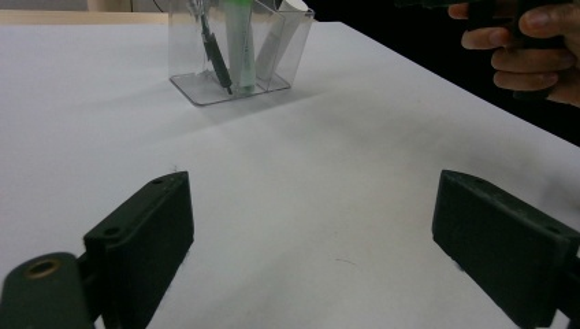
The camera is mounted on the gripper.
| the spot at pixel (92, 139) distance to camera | 8 in |
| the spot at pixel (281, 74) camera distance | 13 in |
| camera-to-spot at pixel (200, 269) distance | 6 in |
